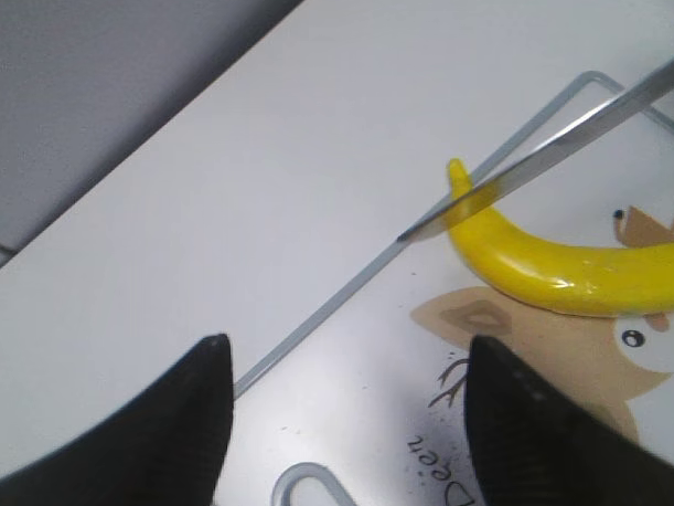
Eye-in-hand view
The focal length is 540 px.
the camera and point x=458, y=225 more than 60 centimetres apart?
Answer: No
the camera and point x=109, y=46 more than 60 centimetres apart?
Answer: No
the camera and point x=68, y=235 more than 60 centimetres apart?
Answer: No
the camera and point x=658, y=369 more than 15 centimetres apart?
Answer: Yes
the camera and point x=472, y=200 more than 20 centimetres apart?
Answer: Yes
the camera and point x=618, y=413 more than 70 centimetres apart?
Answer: No
